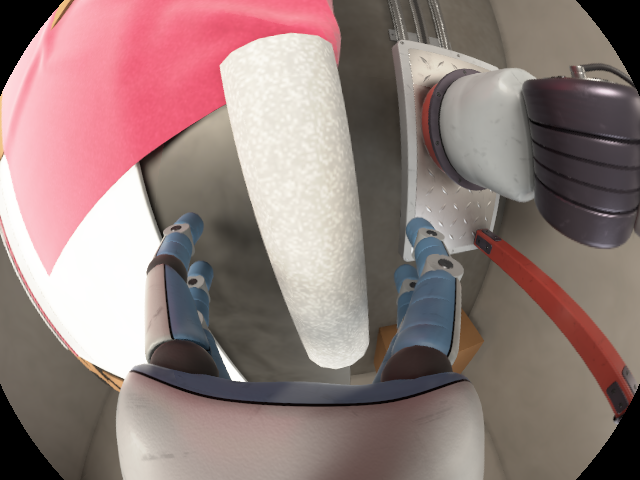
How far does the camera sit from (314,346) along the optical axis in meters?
0.132

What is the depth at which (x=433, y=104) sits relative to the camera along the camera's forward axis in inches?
7.42

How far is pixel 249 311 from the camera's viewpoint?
184mm

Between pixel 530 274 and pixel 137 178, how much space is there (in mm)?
450

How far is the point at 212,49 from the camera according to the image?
8.3cm

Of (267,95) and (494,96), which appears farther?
(494,96)

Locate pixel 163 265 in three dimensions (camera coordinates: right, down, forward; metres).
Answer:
(-0.059, 0.010, 0.064)

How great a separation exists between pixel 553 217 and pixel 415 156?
0.651 ft

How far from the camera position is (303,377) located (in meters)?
0.249

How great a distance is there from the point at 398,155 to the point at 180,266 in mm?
904

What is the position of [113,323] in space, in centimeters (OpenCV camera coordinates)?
(-30.8, 12.5, 18.9)

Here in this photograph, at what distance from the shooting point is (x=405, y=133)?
24.8 cm

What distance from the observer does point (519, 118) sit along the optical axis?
10.6 centimetres

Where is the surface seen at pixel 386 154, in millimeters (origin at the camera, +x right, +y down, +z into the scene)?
(276, -355, 799)

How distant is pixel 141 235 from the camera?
0.437 ft

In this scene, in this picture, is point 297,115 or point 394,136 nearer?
point 297,115

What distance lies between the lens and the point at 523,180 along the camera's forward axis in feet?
0.446

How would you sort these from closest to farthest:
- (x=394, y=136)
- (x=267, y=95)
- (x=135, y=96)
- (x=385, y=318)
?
(x=267, y=95)
(x=135, y=96)
(x=394, y=136)
(x=385, y=318)

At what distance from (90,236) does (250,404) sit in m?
0.254

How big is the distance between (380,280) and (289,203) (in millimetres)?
1093

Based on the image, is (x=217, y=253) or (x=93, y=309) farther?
(x=93, y=309)

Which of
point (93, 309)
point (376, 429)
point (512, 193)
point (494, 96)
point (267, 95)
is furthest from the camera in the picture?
point (93, 309)

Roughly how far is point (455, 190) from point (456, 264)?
272mm
